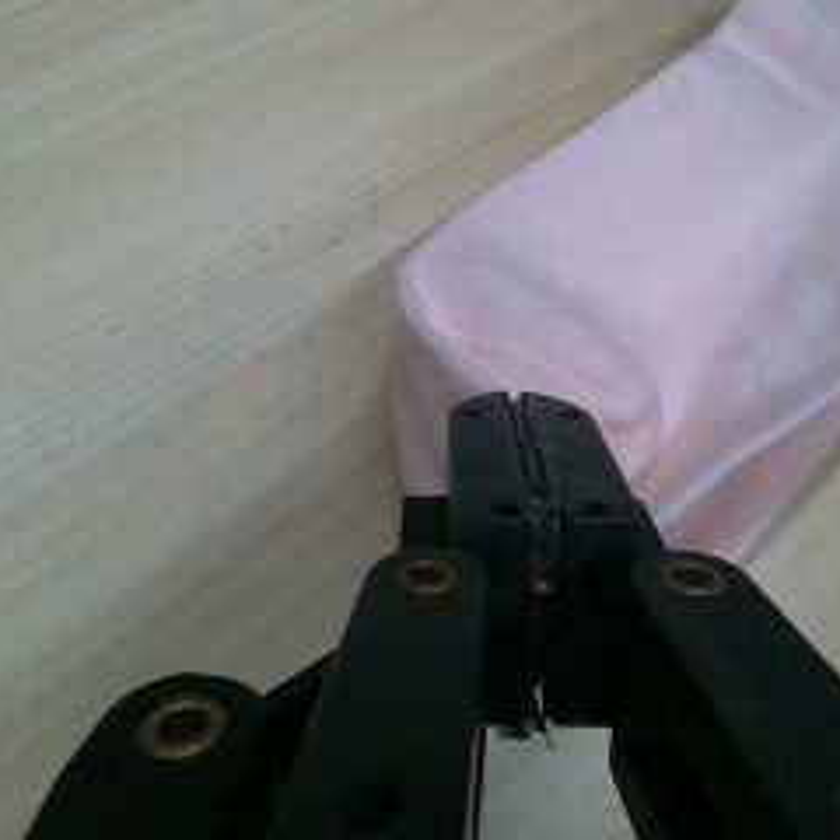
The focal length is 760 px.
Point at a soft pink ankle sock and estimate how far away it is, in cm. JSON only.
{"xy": [708, 271], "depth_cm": 15.0}
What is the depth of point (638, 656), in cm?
7.1
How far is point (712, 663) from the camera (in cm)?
6.0
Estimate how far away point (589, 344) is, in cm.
12.4
